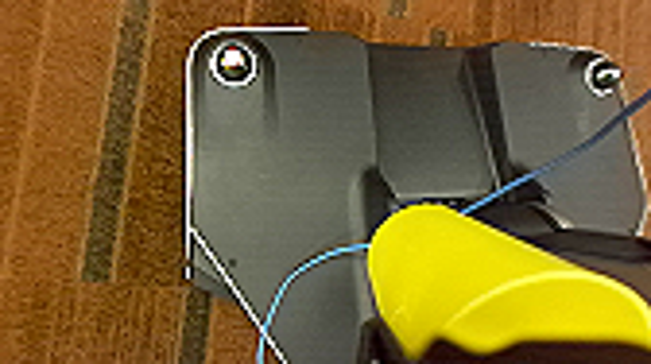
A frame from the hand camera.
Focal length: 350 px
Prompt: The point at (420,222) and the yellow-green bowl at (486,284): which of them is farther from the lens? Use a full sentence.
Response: Between the yellow-green bowl at (486,284) and the point at (420,222), the one that lies farther from the camera is the point at (420,222).

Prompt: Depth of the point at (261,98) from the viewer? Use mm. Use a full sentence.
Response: The camera is separated from the point at (261,98) by 432 mm.

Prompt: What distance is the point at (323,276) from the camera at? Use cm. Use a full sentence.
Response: In this image, the depth of the point at (323,276) is roughly 38.7 cm.

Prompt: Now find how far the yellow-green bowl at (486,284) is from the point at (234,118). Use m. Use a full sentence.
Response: A string stretched from the point at (234,118) to the yellow-green bowl at (486,284) would measure 0.368 m.

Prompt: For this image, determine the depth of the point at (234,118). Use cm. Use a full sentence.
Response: The z-distance from the camera to the point at (234,118) is 42.2 cm.

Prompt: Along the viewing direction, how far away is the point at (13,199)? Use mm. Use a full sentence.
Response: Along the camera's viewing axis, the point at (13,199) is 616 mm out.

